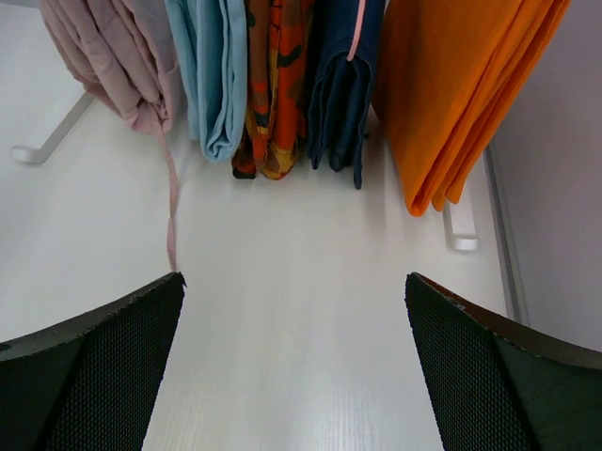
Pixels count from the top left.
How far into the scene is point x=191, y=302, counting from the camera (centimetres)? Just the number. 42.0
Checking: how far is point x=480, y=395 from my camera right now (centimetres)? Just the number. 9.0
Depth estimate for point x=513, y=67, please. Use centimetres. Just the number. 28.4
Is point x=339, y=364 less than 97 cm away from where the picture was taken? Yes
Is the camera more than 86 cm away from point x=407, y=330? No
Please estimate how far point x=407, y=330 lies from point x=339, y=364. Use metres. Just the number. 0.090
